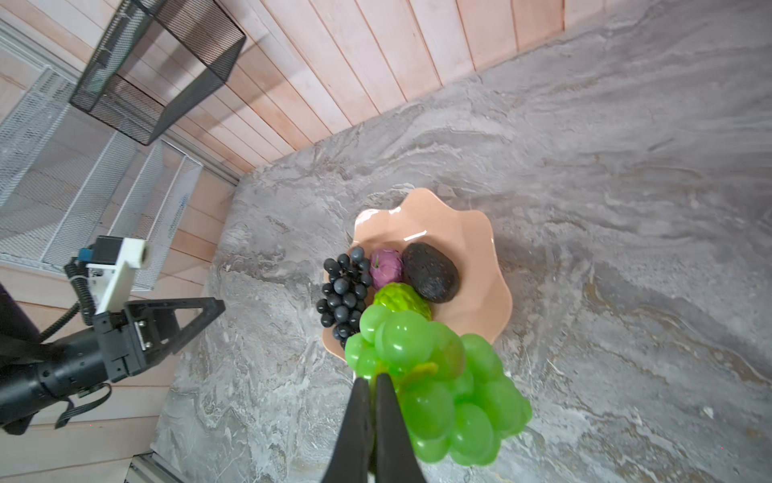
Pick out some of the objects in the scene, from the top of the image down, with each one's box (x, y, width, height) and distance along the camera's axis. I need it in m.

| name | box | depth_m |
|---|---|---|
| pink plate | [322, 188, 190, 171] | 0.303 |
| dark avocado | [402, 242, 58, 61] | 0.323 |
| green bumpy fruit | [373, 283, 59, 38] | 0.323 |

